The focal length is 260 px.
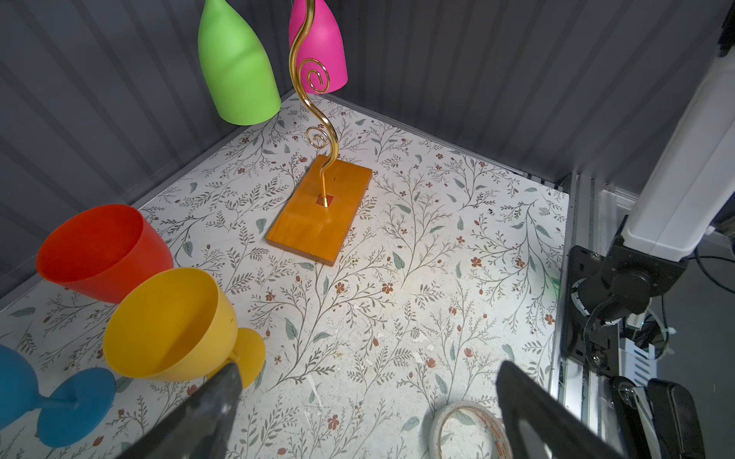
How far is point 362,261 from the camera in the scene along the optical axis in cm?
43.5

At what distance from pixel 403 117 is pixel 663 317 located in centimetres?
63.6

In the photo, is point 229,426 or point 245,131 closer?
point 229,426

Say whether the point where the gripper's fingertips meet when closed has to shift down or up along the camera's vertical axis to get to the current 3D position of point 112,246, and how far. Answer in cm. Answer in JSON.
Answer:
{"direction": "up", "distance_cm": 3.4}

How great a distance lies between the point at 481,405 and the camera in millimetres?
314

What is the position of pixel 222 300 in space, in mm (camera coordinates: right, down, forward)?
(-129, 59, 228)

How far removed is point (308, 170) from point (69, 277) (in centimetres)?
37.4

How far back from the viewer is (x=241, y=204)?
1.593 ft

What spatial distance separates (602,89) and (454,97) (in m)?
0.27

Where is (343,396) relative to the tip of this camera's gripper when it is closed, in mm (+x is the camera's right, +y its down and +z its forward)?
(-31, 149, 234)

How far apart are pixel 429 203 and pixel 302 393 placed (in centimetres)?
37.0

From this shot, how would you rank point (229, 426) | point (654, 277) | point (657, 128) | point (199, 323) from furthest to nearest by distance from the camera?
point (657, 128) → point (654, 277) → point (199, 323) → point (229, 426)

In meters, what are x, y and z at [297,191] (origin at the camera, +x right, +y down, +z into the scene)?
(-0.132, -0.067, 0.483)

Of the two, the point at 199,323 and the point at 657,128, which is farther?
the point at 657,128

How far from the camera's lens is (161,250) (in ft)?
0.92

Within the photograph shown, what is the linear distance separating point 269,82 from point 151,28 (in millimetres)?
278

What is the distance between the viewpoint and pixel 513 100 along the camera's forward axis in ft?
1.81

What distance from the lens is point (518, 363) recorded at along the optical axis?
36.1 cm

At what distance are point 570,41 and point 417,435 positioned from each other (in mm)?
630

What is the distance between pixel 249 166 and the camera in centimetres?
54.0

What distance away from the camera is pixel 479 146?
66.0cm

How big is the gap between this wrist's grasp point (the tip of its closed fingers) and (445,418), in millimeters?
276

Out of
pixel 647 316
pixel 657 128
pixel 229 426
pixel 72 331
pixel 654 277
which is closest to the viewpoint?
pixel 229 426

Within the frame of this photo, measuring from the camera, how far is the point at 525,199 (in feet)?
1.75

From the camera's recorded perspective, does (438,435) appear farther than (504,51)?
No

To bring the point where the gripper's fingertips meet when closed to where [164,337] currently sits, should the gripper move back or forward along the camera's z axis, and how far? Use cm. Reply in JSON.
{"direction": "forward", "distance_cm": 15.7}

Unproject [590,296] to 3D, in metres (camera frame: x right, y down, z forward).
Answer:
(0.331, 0.093, 0.383)
